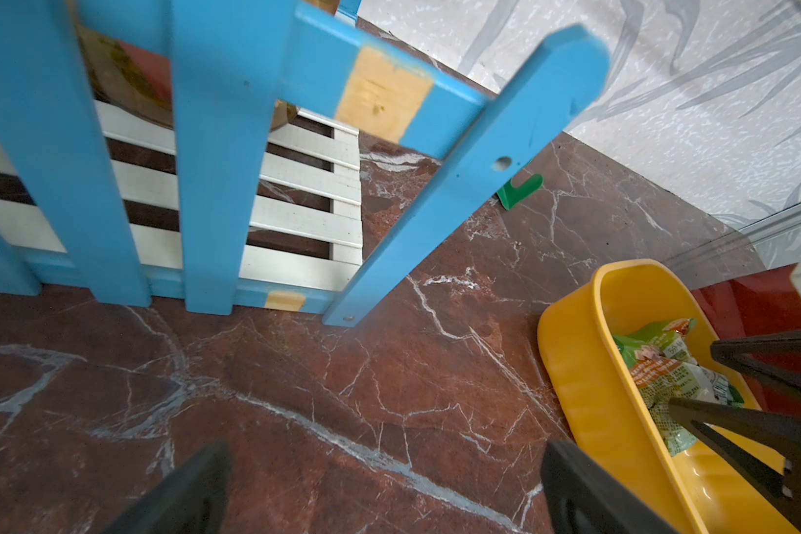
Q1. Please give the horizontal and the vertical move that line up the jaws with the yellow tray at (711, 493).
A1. 27.9 centimetres to the right / 19.6 centimetres down

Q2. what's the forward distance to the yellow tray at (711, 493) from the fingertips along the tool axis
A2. 10.8 centimetres

